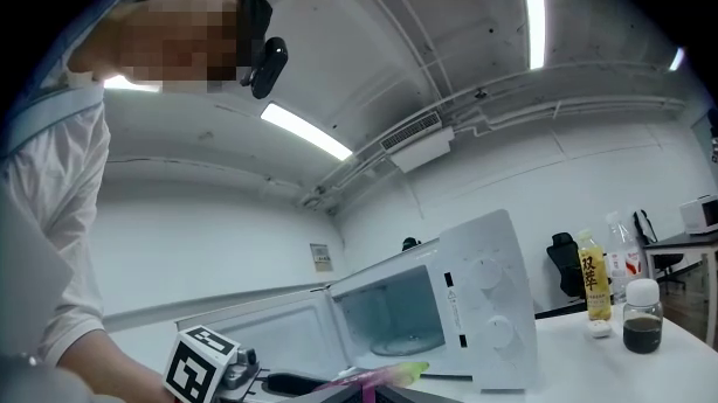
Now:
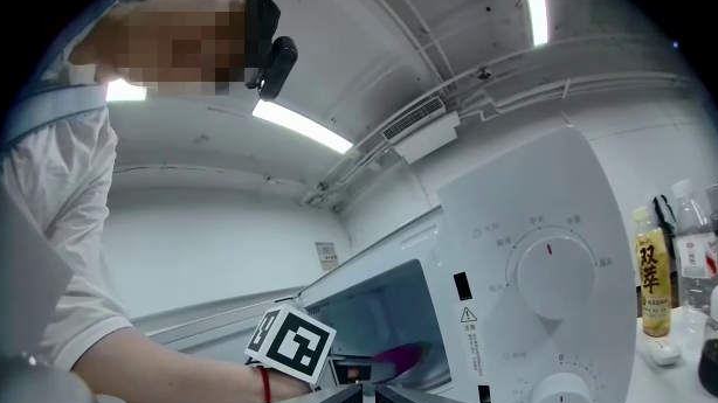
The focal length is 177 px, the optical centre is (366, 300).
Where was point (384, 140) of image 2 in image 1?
[381, 150]
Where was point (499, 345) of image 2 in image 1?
[466, 304]
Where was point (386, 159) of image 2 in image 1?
[382, 167]
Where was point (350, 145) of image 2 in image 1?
[349, 153]
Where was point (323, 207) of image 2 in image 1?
[318, 209]
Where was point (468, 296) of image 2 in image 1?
[451, 284]
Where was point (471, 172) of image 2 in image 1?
[455, 227]
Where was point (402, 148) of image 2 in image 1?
[398, 158]
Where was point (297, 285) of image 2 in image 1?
[291, 285]
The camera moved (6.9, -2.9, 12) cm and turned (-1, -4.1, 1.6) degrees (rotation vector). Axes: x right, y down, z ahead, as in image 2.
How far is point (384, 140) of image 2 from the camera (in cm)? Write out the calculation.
In image 1: (381, 150)
Lens distortion: too large to triangulate
Estimated depth ≈ 203.1 cm
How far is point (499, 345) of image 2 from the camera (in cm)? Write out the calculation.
In image 1: (466, 304)
Lens distortion: too large to triangulate
Estimated depth ≈ 9.4 cm
